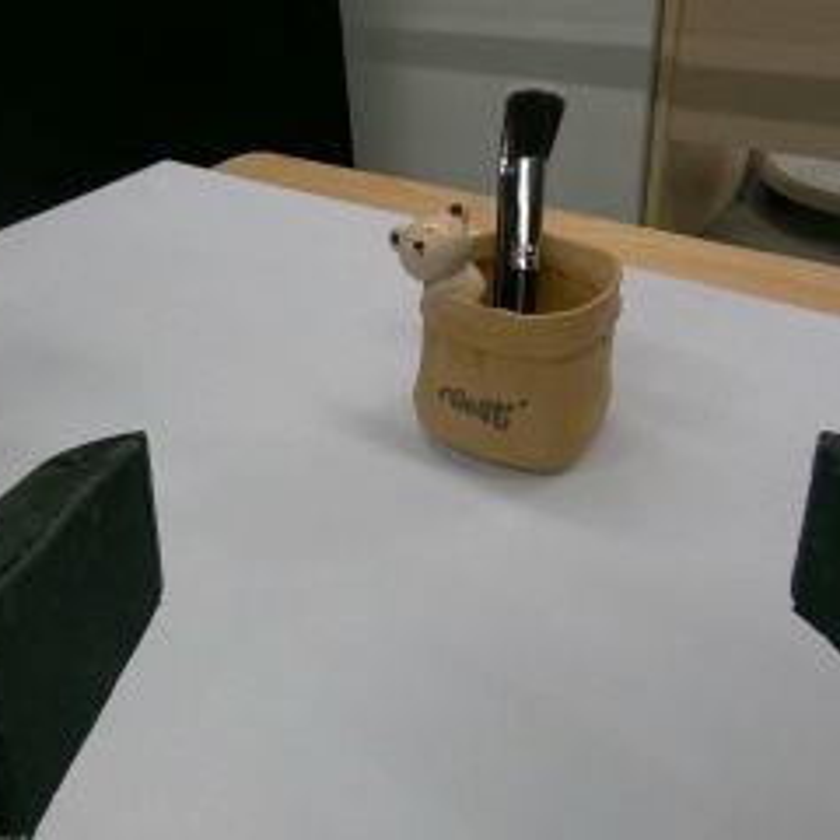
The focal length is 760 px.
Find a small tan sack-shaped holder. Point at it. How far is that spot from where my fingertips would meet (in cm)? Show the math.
Where the fingertips would meet: pixel (467, 478), depth ≈ 11.2 cm
Small tan sack-shaped holder: pixel (516, 369), depth ≈ 28.3 cm
Forward = object depth − fingertip depth = 28.3 − 11.2 = 17.1 cm
Right of the fingertips ≈ 3.2 cm
Down from the fingertips ≈ -2.8 cm
Distance = √(forward² + right² + down²) = √(17.1² + 3.2² + (-2.8)²) = 17.6 cm
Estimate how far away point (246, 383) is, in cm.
38.9
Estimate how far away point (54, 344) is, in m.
0.44
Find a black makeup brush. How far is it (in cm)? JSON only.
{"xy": [537, 103], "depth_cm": 30.5}
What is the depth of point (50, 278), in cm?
51.1
